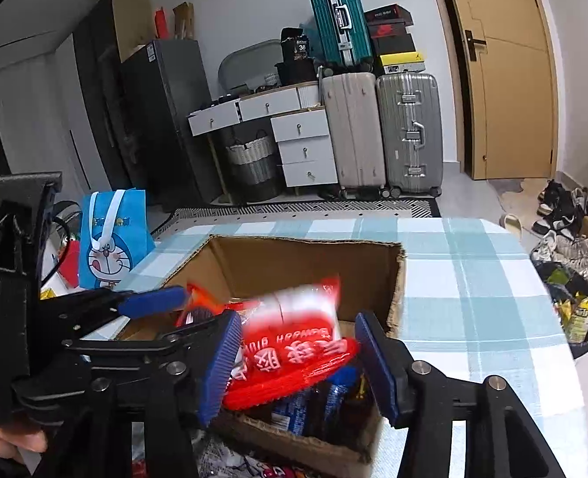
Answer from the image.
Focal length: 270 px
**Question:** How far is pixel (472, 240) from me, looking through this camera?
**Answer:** About 34.1 cm

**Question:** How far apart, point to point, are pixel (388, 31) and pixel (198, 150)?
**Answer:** About 159.4 cm

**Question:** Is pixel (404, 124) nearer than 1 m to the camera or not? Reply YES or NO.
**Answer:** NO

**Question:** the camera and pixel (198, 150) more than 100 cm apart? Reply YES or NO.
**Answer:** YES

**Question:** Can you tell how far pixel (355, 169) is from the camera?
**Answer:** About 159.3 cm

